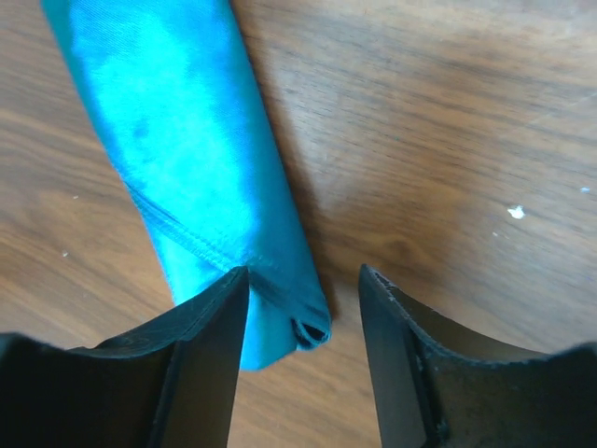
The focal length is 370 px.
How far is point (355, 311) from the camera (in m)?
0.171
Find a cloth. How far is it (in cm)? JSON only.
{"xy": [160, 69], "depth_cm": 13.3}
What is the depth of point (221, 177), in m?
0.141
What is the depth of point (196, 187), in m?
0.144
